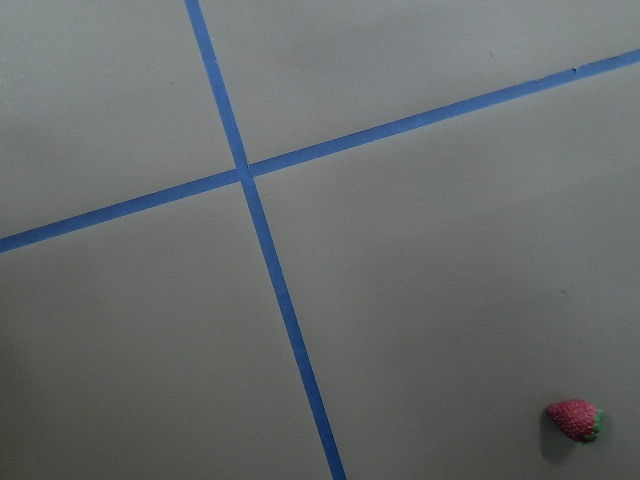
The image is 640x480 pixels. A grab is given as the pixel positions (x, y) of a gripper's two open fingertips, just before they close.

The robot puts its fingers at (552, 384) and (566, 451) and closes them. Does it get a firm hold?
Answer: Yes

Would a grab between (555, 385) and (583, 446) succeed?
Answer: Yes

